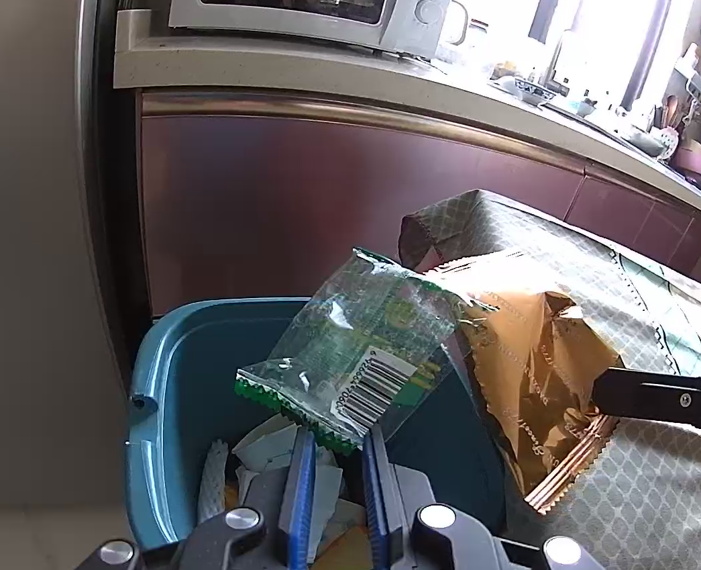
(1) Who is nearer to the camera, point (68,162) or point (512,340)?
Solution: point (512,340)
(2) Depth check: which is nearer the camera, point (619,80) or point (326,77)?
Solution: point (326,77)
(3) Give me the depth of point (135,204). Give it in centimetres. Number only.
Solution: 45.1
